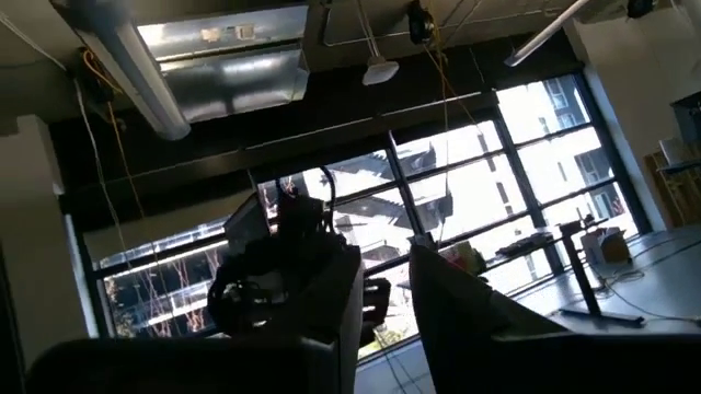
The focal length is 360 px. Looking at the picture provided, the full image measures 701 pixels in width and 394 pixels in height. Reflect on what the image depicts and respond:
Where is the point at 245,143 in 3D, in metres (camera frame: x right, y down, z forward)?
(-1.098, -0.517, 3.474)

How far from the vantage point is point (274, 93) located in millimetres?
3117

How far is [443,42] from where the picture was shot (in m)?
3.970

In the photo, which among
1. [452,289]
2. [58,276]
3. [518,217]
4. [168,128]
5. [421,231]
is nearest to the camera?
[452,289]

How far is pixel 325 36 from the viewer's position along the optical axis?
3184 millimetres

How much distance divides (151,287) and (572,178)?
4949 millimetres

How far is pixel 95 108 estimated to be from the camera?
9.733ft

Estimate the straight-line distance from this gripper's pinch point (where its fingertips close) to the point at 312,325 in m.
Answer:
0.053

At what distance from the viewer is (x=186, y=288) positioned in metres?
3.304

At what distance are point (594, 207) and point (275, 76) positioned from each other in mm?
4198

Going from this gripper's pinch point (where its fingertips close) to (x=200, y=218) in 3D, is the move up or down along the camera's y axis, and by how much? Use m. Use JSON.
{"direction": "down", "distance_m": 0.193}

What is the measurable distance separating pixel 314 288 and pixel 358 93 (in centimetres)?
390.1

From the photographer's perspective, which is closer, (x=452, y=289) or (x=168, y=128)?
(x=452, y=289)

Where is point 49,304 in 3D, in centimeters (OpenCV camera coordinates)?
(-252.5, 89.0, 286.7)

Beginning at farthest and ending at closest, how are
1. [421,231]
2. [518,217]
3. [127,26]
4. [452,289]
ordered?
1. [518,217]
2. [421,231]
3. [127,26]
4. [452,289]

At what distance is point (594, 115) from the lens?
15.334ft

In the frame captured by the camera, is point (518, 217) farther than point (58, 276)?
Yes

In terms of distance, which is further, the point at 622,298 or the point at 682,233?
the point at 682,233

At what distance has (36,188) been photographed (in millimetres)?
2976

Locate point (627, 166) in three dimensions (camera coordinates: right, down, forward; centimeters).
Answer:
(347.9, -38.1, 452.4)

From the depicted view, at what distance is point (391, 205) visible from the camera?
12.666 ft

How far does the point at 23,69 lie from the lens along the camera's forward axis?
247.7 cm

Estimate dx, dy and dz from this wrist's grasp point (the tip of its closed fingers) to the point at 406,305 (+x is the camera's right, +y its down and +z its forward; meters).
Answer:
(0.505, 1.129, 3.594)

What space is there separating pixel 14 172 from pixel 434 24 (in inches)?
152.27

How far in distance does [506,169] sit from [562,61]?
1676mm

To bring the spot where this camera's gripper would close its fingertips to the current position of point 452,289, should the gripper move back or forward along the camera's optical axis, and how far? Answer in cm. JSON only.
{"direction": "back", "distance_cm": 3.5}

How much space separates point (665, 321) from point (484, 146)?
242.2cm
